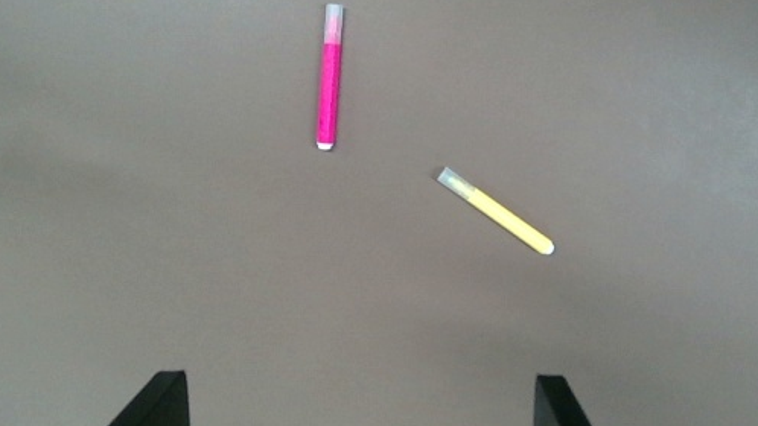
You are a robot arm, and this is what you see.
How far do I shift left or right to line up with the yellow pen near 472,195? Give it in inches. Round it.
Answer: Right 3 in
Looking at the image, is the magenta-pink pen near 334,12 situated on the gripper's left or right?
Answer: Left
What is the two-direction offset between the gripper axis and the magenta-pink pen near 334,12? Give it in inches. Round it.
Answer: Left 2 in; up 6 in
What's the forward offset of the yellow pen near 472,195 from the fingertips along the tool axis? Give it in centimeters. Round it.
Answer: 40 cm
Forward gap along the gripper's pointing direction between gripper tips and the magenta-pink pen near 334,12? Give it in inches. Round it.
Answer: 16 in
